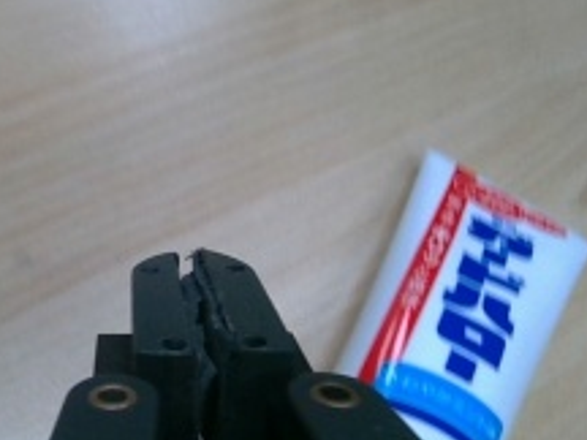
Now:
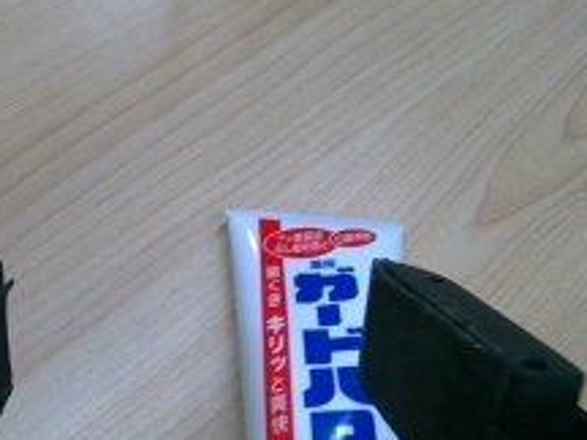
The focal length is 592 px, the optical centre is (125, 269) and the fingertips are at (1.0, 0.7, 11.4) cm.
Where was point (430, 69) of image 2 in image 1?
[538, 62]
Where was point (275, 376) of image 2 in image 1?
[423, 267]
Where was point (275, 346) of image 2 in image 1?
[433, 249]
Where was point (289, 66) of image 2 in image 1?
[401, 36]
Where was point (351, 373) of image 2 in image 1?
[499, 306]
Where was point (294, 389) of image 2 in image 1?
[437, 285]
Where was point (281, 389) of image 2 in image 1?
[423, 280]
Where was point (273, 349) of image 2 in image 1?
[429, 249]
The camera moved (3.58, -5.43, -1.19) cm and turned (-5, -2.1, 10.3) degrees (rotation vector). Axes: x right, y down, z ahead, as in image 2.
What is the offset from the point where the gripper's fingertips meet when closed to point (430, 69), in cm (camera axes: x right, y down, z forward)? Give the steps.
In image 1: (538, 62)
Lens distortion: small
Corrected for the turn = (538, 62) rotated by (5, 2.1, -10.3) degrees = (537, -83)
Disparity in y = -83 - 69 = -152 px
Pixels from centre = -83 - 269 = -352 px
Depth = (focal length × move down - pixels from centre × move ahead) / disparity = (592 × (-5.43) - (-352) × (-1.19)) / (-152) = (-3214.56 - 418.88) / (-152) = -3633.44 / (-152) = 23.9 cm
Right of the camera ≈ 12.4 cm
Down from the camera ≈ -8.2 cm
From the fingertips = (right, down, depth) - fingertips = (12.4, -8.2, 23.9) - (1.0, 0.7, 11.4) = (11.4, -8.9, 12.5) cm
Would the fingertips close on that exact spot? no
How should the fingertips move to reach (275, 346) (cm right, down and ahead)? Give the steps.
In image 1: (433, 249)
Lens distortion: small
Corrected for the turn = (433, 249) rotated by (5, 2.1, -10.3) degrees = (451, 138)
Disparity in y = 138 - 346 = -208 px
Pixels from centre = 138 - 269 = -131 px
Depth = (focal length × move down - pixels from centre × move ahead) / disparity = (592 × (-5.43) - (-131) × (-1.19)) / (-208) = (-3214.56 - 155.89) / (-208) = -3370.45 / (-208) = 16.2 cm
Right of the camera = (x - centre x) × depth / focal length = (275 - 125) × 16.2 / 592 = 4.1 cm
Down from the camera = (y - centre y) × depth / focal length = (346 - 269) × 16.2 / 592 = 2.1 cm
From the fingertips = (right, down, depth) - fingertips = (4.1, 2.1, 16.2) - (1.0, 0.7, 11.4) = (3.1, 1.4, 4.8) cm
Would the fingertips close on that exact spot? no
